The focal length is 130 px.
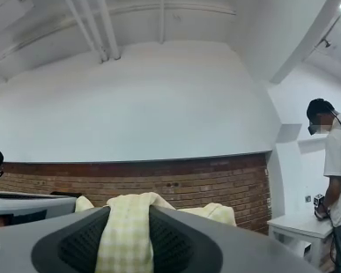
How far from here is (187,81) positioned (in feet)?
4.98

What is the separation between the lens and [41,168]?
41.04 inches

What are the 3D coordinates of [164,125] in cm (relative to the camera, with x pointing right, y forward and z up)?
(-5.7, 129.7, 10.7)

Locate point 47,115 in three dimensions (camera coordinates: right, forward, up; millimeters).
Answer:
(-1437, 1148, 277)

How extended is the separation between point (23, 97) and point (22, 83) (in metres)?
0.40

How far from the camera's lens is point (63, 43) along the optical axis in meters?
1.27

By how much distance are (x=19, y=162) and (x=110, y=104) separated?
1361 millimetres

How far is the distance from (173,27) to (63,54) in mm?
1681

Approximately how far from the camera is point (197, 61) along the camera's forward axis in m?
1.66

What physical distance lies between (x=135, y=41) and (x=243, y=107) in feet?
5.43

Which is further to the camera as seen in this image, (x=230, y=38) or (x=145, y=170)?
(x=230, y=38)

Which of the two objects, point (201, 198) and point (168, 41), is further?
point (168, 41)

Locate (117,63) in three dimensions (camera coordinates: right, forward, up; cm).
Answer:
(-64.7, 151.3, 97.6)

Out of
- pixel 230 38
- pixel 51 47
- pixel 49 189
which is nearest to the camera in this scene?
pixel 49 189

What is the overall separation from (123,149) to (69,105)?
87.7cm

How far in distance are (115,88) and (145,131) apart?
635mm

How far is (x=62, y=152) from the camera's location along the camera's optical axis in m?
1.05

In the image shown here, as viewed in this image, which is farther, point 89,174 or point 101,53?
point 101,53

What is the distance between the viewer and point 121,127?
1.23 meters

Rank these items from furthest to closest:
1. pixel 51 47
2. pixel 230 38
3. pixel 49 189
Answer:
pixel 230 38 → pixel 51 47 → pixel 49 189

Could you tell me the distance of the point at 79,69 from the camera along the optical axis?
143.0 centimetres

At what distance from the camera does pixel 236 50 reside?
71.07 inches

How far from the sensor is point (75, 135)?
1.13 metres
